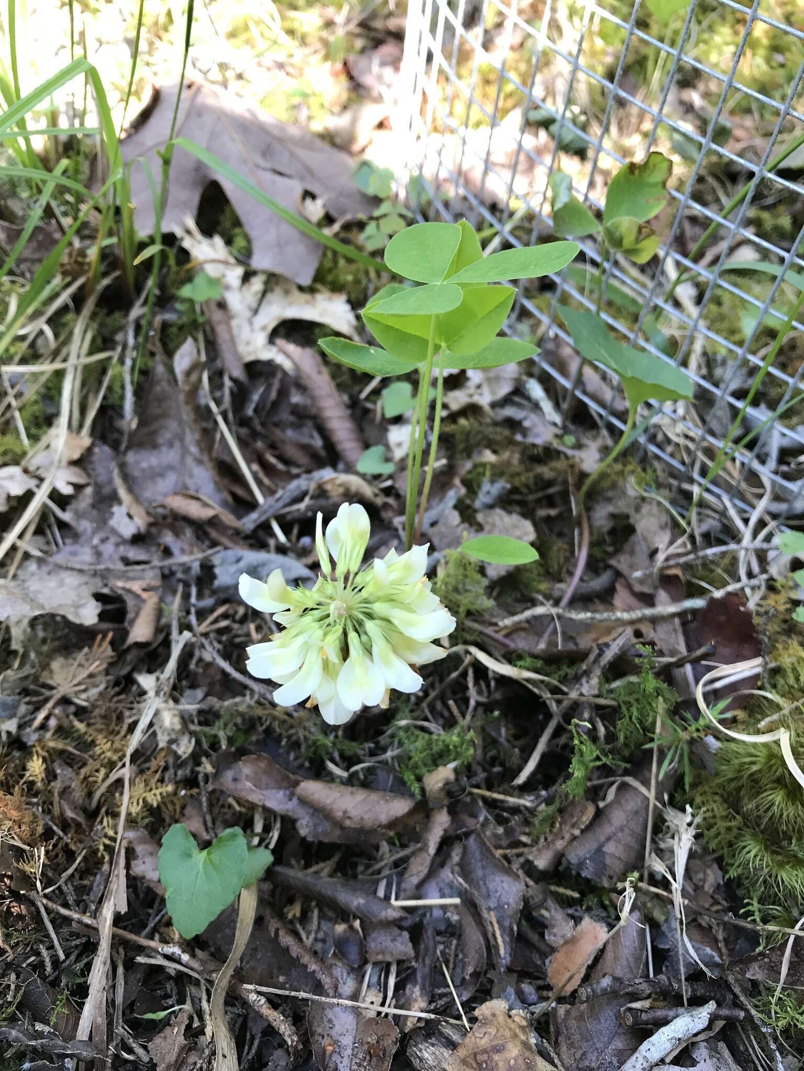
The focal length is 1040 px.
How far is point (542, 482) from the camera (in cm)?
30.0
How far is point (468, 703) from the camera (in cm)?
26.1
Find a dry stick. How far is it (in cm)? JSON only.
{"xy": [628, 614], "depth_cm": 26.7}
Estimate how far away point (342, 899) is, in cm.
23.2
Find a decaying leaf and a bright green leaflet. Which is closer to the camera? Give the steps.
Decaying leaf: pixel (254, 162), depth ≈ 34.1 cm
Bright green leaflet: pixel (626, 361), depth ≈ 25.7 cm
Compare the depths: 25.7 < 34.1
Closer to the camera: bright green leaflet
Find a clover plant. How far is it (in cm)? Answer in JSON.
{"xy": [442, 323], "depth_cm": 23.2}
